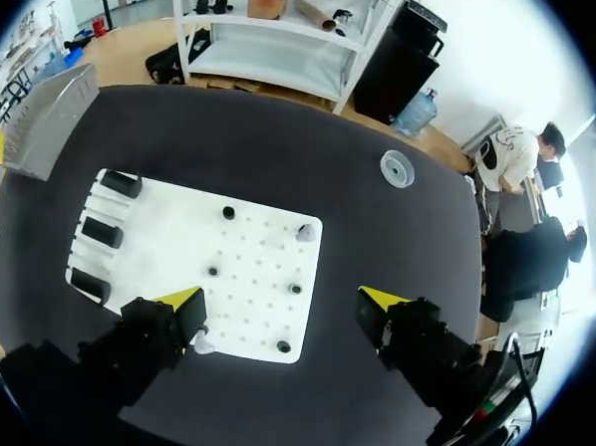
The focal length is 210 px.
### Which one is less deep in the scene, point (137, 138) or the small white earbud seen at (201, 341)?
the small white earbud seen at (201, 341)

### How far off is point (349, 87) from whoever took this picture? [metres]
1.094 metres

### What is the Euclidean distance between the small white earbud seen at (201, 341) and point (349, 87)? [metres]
1.404 metres

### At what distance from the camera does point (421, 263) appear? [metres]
0.260 metres

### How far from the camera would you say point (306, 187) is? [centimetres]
24.9 centimetres

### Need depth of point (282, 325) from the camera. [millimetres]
191 millimetres

